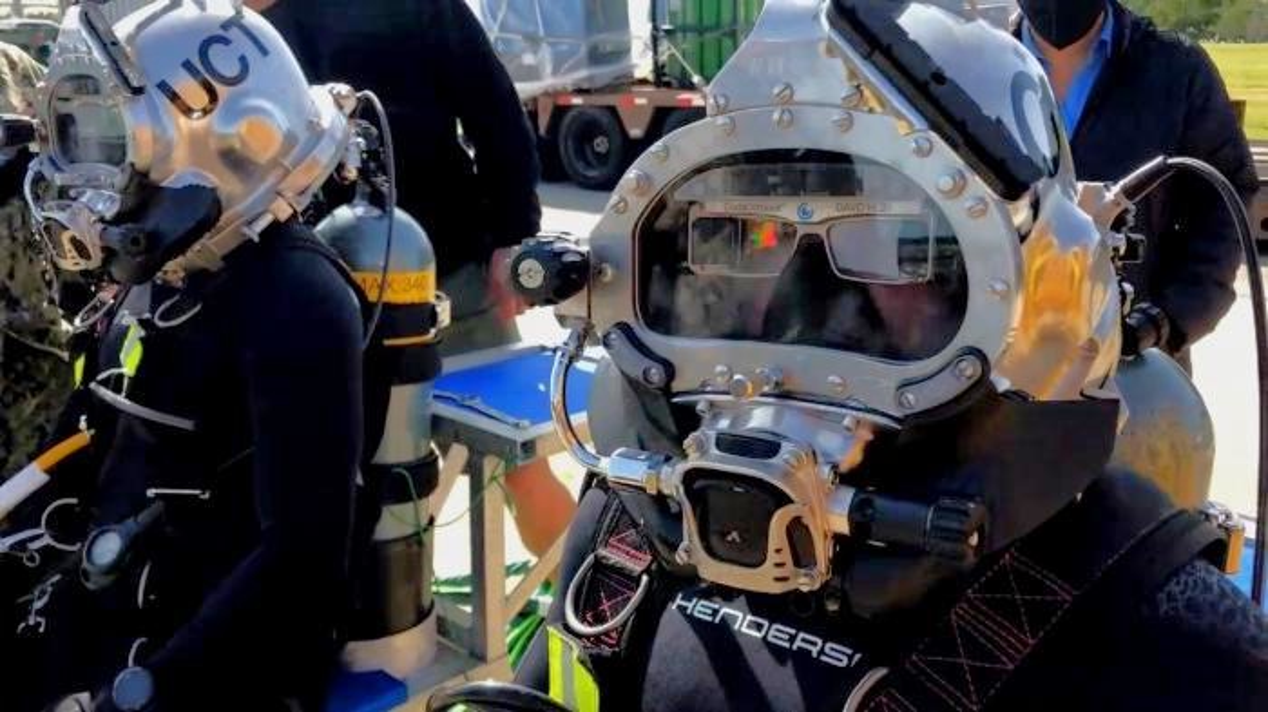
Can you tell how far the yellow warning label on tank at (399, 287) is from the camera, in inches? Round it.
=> Approx. 129 in.
